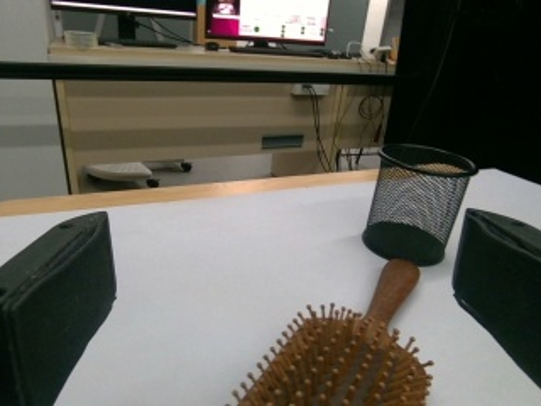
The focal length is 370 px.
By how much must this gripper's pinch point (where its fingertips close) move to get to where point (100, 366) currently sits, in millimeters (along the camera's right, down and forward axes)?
(-106, 93, 103)

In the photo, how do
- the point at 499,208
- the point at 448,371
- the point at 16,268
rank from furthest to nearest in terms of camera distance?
the point at 499,208 > the point at 448,371 > the point at 16,268

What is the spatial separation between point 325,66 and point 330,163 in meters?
0.477

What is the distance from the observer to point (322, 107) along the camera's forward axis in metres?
1.659

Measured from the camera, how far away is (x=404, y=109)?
1471 mm

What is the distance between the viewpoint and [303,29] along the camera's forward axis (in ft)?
5.749

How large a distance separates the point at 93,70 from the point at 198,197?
677mm

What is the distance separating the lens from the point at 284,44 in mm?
1792

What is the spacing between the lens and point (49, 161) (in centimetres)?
123.5

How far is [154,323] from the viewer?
0.830 feet

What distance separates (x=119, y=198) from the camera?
1.571ft

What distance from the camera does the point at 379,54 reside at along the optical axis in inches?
67.33

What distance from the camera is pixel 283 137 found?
1.659 m

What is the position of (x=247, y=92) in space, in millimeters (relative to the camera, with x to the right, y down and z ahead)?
(-96, -456, 1506)

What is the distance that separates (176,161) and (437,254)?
2041 millimetres

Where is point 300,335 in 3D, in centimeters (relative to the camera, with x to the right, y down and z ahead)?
(1.7, 8.0, 22.3)

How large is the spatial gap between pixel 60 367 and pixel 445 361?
257 millimetres

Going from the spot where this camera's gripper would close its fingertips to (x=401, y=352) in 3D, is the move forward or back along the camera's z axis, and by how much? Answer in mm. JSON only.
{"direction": "forward", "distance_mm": 111}

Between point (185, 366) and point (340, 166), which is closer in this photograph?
point (185, 366)

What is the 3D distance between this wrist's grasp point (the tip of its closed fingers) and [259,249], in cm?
25.1

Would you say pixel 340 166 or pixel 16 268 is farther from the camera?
pixel 340 166

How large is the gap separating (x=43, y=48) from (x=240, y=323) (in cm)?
122.1

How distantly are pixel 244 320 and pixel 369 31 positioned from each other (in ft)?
9.752

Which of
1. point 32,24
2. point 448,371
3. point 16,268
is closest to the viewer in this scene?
point 16,268

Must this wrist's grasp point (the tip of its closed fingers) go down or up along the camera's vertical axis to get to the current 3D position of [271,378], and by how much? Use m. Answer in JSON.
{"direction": "down", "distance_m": 0.088}

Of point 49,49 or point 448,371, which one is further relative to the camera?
point 49,49

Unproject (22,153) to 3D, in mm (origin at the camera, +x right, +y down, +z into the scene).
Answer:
(-841, -169, 1178)
